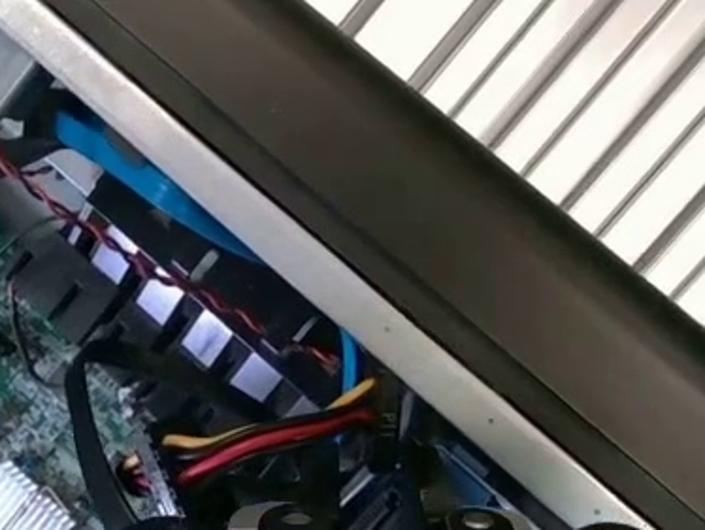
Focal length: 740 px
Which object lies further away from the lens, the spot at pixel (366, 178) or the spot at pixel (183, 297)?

The spot at pixel (183, 297)

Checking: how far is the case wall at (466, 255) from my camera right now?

Roughly 0.154 m

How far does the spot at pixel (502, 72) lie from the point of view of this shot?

Roughly 0.326 m

